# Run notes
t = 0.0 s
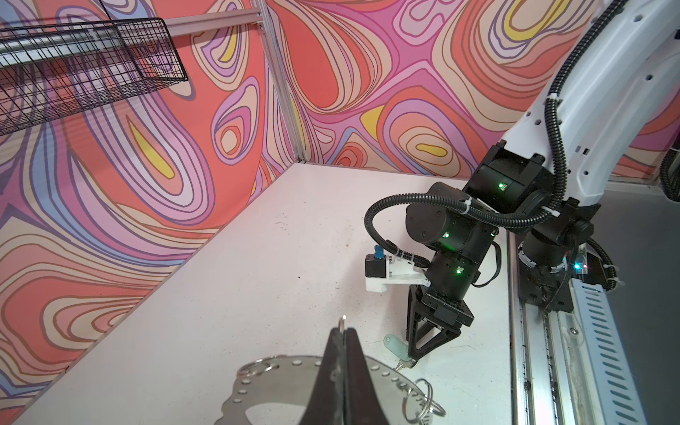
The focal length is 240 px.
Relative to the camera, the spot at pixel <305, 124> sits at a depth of 91.4 cm.
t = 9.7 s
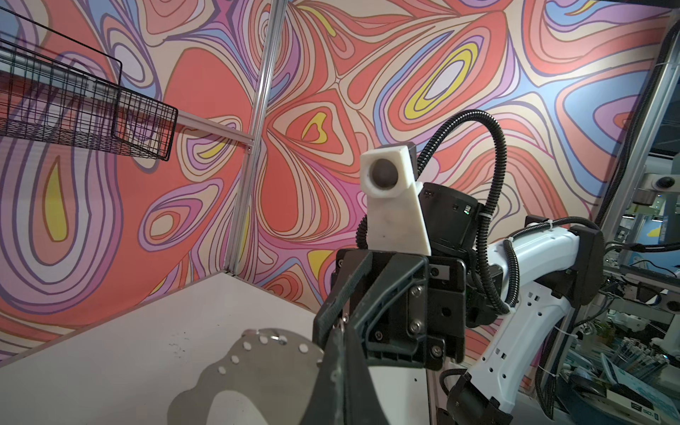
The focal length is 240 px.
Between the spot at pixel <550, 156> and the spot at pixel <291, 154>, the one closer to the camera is the spot at pixel <550, 156>.
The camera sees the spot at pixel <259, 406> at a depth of 9.9 cm.
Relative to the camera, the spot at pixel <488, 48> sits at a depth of 62.9 cm.
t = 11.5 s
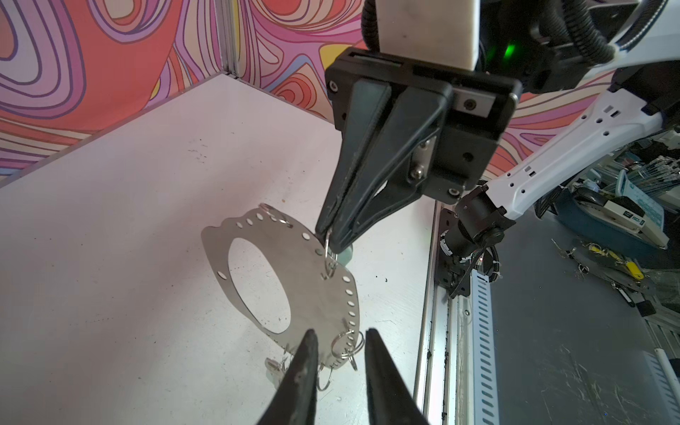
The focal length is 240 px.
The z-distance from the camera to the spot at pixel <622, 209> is 59.9 cm.
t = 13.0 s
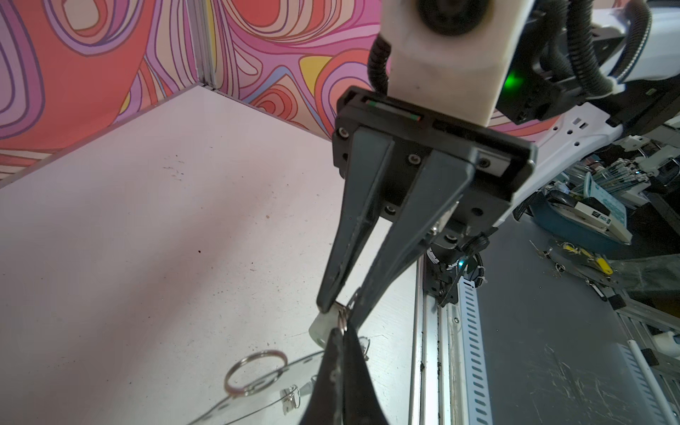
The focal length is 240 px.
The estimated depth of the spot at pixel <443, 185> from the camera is 10.1 cm.
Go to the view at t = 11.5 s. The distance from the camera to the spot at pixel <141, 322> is 31.9 cm.
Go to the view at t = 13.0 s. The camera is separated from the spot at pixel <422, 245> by 13.6 cm.
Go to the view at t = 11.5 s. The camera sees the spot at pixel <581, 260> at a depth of 60.0 cm.
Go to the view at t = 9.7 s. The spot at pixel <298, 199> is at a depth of 82.2 cm.
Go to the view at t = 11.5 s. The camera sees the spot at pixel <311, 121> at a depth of 68.9 cm.
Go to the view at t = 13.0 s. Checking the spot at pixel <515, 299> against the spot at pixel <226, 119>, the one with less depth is the spot at pixel <515, 299>.
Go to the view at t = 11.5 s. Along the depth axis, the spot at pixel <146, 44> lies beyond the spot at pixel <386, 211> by 39.6 cm.
